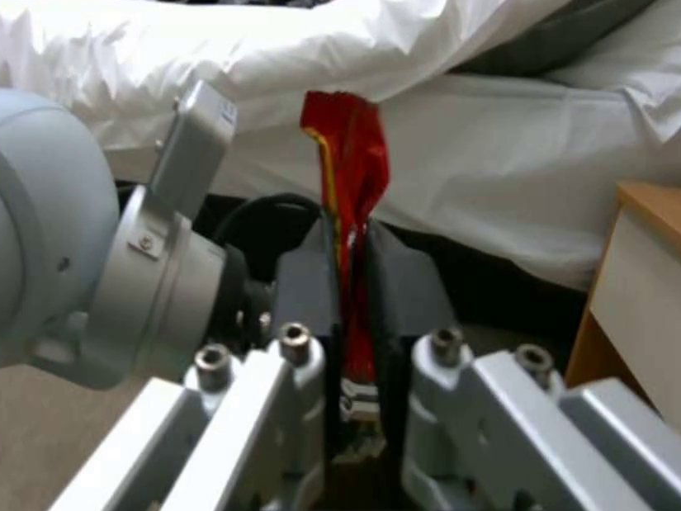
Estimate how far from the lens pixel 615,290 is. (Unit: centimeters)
58.7 centimeters

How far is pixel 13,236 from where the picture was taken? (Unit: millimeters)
190 millimeters

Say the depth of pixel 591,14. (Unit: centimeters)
66.0 centimeters

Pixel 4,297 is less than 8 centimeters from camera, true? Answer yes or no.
no

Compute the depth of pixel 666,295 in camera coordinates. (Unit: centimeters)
48.7 centimeters

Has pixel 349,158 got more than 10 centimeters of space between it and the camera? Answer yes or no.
yes

